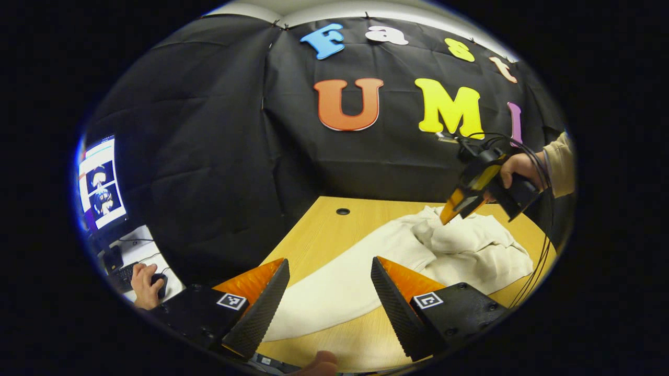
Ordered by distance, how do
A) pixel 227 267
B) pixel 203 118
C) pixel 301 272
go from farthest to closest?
pixel 227 267 → pixel 203 118 → pixel 301 272

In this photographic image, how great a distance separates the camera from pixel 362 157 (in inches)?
26.26

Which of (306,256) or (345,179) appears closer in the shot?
(306,256)

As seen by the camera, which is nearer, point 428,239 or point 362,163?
point 428,239

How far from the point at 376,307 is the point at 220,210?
0.716 meters

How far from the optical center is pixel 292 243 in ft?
1.455

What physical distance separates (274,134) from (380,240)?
0.672 metres

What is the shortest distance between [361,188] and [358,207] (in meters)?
0.101

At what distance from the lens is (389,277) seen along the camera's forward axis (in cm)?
9.9

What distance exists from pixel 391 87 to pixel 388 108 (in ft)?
0.384

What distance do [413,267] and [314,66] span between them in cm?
94.7

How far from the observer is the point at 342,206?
67.6cm

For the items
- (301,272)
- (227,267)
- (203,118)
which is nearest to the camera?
(301,272)

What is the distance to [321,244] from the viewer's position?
1.433ft

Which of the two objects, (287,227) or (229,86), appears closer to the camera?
(229,86)

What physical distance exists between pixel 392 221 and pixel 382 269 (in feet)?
1.373

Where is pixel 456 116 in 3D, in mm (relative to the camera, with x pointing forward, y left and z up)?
(491, -515, 364)

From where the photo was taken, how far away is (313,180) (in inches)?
30.48

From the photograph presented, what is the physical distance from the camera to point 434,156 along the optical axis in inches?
22.91

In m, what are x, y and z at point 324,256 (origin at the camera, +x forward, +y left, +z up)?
(0.382, 0.022, -0.179)

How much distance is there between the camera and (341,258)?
1.150ft

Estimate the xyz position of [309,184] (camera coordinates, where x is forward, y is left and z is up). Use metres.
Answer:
(0.793, 0.119, 0.042)

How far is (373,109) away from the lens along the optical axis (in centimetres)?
59.3
